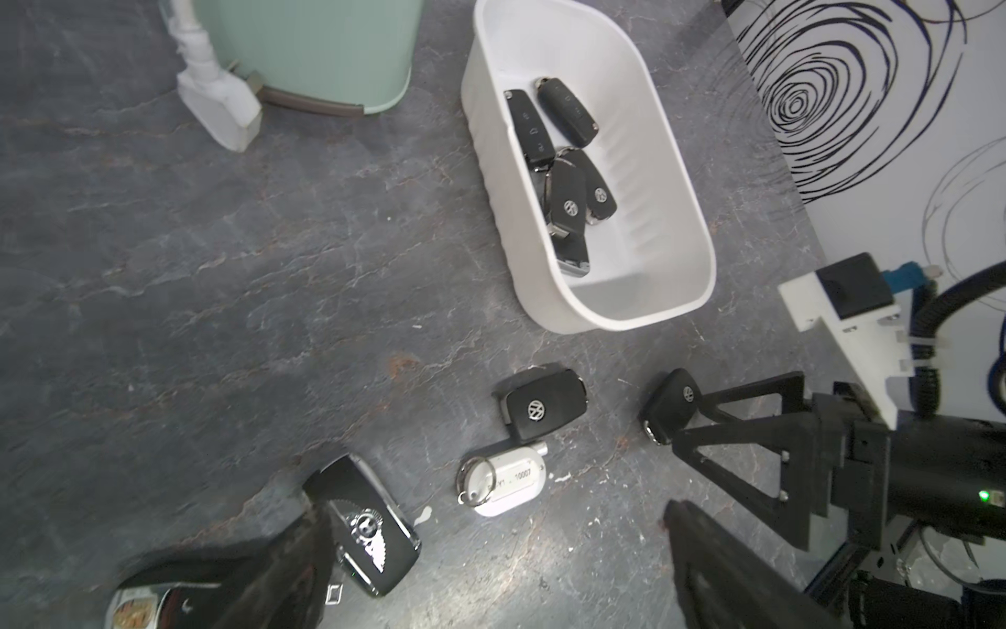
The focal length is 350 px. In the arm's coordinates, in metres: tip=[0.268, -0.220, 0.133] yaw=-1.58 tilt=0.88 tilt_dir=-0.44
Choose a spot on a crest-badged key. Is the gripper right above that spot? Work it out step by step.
Crest-badged key: pixel (144, 607)
Going straight down, the gripper lands at: (400, 475)
Gap right in the image ≈ -0.099 m
Gap up in the image ≈ -0.040 m
Image right, in the arm's axes = (cos(yaw), sin(yaw)) = (cos(-1.58), sin(-1.58)) = (-0.009, -1.000)
Image up, in the arm's axes = (-sin(yaw), cos(yaw)) = (1.000, -0.009)
Move = gap right × image right + gap up × image up = -0.099 × (-0.009, -1.000) + (-0.040) × (1.000, -0.009) = (-0.039, 0.099) m
Target = tip + move = (0.268, -0.220) + (-0.039, 0.099) = (0.229, -0.121) m
Distance to move = √((-0.039)² + 0.099²) = 0.106 m
Lined up (within 0.02 m)? 0.106 ≥ 0.02, so no
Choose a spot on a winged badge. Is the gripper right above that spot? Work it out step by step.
Winged badge: pixel (368, 531)
Going straight down, the gripper lands at: (400, 475)
Gap right in the image ≈ -0.017 m
Gap up in the image ≈ -0.021 m
Image right, in the arm's axes = (cos(yaw), sin(yaw)) = (cos(-1.58), sin(-1.58)) = (-0.009, -1.000)
Image up, in the arm's axes = (-sin(yaw), cos(yaw)) = (1.000, -0.009)
Move = gap right × image right + gap up × image up = -0.017 × (-0.009, -1.000) + (-0.021) × (1.000, -0.009) = (-0.021, 0.017) m
Target = tip + move = (0.268, -0.220) + (-0.021, 0.017) = (0.247, -0.203) m
Distance to move = √((-0.021)² + 0.017²) = 0.027 m
Lined up (within 0.02 m)? 0.027 ≥ 0.02, so no
